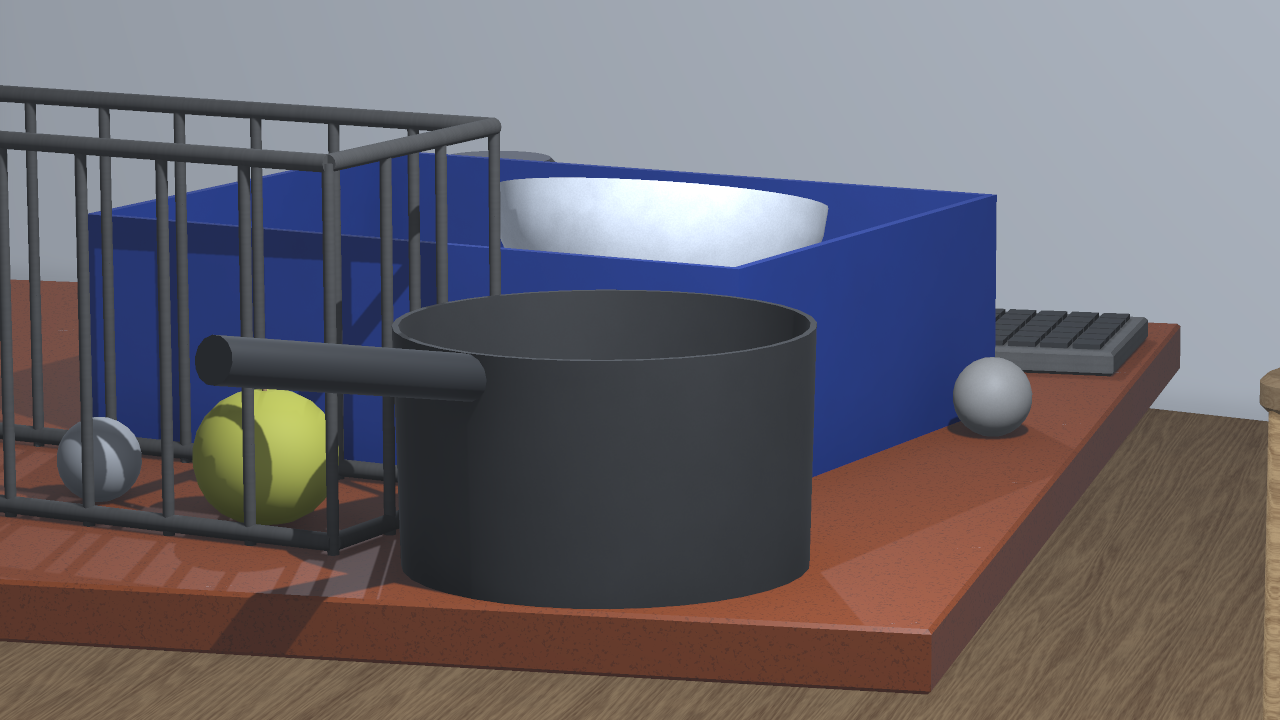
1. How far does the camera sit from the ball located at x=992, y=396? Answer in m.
2.51
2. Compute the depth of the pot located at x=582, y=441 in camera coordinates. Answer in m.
2.12
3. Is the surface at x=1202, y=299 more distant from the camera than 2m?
Yes
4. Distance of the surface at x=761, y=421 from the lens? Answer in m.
2.15
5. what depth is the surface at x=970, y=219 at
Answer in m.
2.57
